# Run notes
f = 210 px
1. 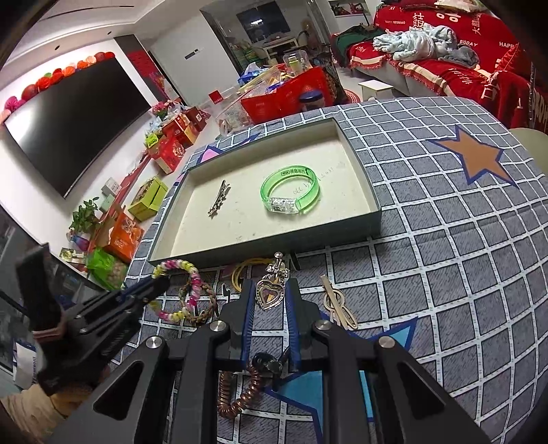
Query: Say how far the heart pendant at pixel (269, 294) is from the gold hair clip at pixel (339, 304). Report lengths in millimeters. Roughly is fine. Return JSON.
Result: {"result_mm": 76}
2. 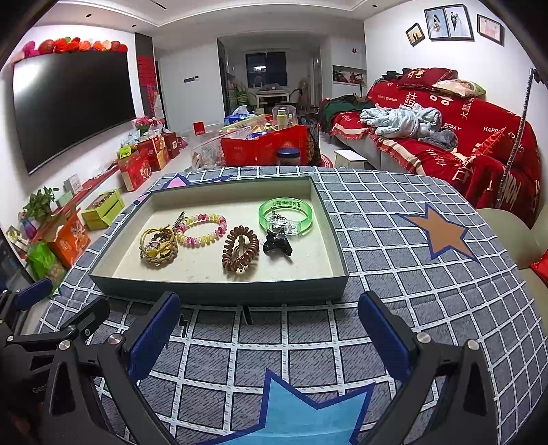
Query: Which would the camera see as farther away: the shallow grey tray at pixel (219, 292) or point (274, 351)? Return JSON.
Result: {"result": "shallow grey tray at pixel (219, 292)"}
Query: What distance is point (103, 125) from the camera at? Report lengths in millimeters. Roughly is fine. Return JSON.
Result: {"result_mm": 1594}
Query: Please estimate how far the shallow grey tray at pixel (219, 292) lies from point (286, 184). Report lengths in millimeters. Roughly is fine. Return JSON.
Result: {"result_mm": 219}
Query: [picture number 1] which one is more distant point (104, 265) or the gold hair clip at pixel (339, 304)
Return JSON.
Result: {"result": "point (104, 265)"}
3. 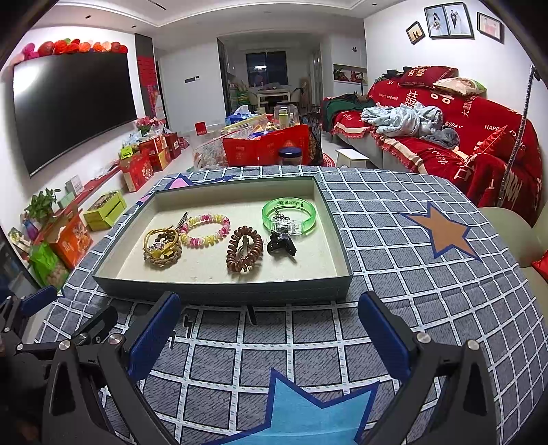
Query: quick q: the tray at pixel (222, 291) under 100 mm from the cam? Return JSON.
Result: {"result": false}
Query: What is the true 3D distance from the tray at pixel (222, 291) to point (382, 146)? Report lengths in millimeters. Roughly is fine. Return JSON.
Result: {"result_mm": 1560}
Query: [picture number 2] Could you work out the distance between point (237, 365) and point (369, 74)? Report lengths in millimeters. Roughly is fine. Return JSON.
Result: {"result_mm": 3971}
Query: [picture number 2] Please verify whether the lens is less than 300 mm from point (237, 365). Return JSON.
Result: {"result": true}
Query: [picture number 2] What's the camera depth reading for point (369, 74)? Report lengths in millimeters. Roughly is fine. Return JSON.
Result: {"result_mm": 2442}
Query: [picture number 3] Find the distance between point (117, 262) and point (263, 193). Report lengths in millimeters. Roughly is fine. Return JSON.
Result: {"result_mm": 252}
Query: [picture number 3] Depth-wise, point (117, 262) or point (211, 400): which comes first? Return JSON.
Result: {"result": "point (211, 400)"}
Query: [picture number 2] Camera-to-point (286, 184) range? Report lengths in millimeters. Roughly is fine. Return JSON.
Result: {"result_mm": 339}
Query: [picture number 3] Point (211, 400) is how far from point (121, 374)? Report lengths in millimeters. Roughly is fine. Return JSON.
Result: {"result_mm": 124}
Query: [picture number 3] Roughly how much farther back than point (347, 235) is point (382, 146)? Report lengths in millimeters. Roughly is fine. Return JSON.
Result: {"result_mm": 1009}
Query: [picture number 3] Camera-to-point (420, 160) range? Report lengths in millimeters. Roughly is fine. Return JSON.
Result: {"result_mm": 896}
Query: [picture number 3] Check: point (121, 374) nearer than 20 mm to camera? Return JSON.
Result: {"result": false}
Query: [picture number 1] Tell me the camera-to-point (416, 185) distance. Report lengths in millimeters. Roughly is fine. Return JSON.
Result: {"result_mm": 200}
